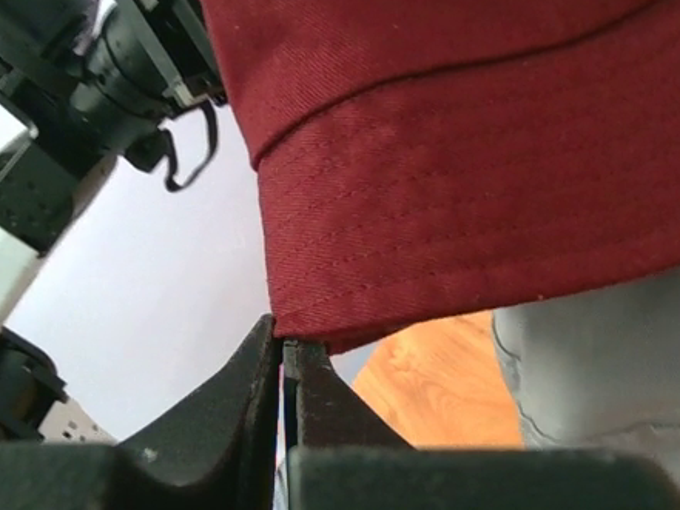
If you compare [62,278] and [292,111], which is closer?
[292,111]

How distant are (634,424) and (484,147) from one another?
95 millimetres

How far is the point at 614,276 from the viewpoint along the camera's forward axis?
11.9cm

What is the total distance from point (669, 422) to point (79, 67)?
1.025ft

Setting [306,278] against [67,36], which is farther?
[67,36]

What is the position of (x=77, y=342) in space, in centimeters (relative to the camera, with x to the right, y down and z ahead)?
(-35.7, 11.9, 88.7)

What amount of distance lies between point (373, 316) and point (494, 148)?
39mm

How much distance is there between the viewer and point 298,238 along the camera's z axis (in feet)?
0.430

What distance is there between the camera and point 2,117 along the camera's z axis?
0.813m

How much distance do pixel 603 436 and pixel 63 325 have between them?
825mm

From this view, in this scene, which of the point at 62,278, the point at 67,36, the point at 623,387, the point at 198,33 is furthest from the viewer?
the point at 62,278

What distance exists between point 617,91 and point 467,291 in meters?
0.050

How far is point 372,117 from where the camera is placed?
13.1cm

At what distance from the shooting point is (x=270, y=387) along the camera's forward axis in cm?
10.2

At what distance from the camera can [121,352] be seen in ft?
2.958

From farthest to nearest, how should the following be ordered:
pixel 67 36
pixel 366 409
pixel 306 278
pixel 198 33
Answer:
pixel 67 36, pixel 198 33, pixel 306 278, pixel 366 409

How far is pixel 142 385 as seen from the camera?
3.006 feet

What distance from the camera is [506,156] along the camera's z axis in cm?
12.6

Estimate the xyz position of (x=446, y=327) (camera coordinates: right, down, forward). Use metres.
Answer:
(0.125, 0.085, 0.792)

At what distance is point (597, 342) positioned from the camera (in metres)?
0.182

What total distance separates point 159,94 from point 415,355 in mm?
563

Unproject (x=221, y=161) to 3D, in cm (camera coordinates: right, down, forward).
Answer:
(-16.0, -12.6, 88.3)
